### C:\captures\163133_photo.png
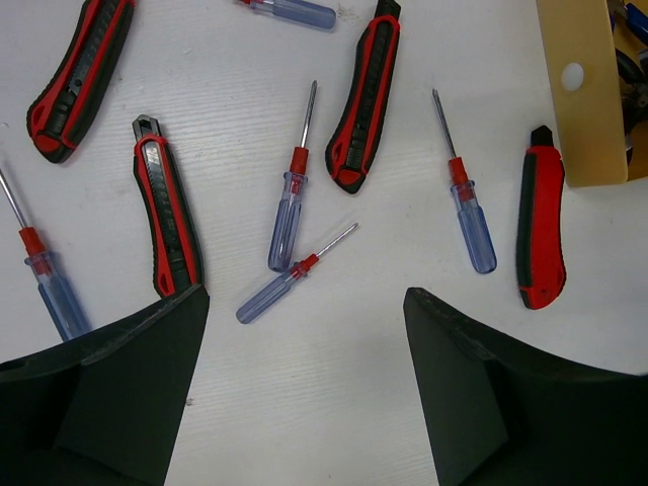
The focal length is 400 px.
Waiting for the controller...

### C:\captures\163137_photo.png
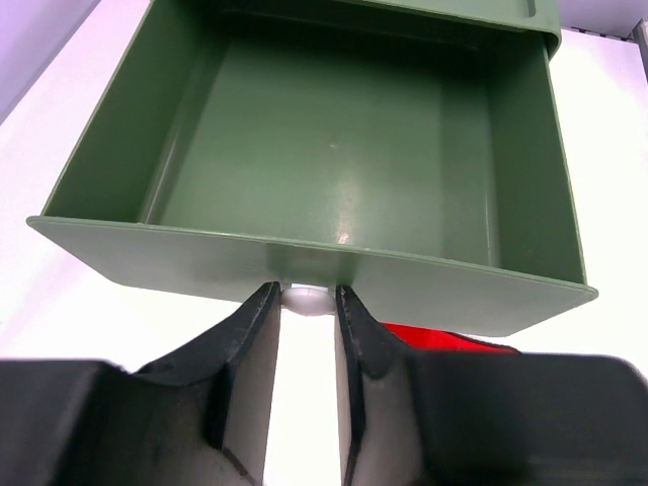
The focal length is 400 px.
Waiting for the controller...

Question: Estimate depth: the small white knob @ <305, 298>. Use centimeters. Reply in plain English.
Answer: Depth: 13.5 centimetres.

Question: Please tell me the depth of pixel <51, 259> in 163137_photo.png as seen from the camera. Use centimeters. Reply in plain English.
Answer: Depth: 33.4 centimetres.

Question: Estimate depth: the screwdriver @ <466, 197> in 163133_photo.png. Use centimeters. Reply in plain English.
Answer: Its depth is about 33.4 centimetres.

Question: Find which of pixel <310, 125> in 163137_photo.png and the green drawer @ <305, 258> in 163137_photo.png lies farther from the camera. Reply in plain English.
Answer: Probably pixel <310, 125> in 163137_photo.png.

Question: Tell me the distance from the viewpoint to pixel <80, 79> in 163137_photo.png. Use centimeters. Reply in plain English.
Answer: The depth is 43.0 centimetres.

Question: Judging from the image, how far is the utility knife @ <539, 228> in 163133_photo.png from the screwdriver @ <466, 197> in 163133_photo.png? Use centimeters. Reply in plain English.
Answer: I'd say 6.9 centimetres.

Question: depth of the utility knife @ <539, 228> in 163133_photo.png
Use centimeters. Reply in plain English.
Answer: The camera is 33.7 centimetres from the utility knife @ <539, 228> in 163133_photo.png.

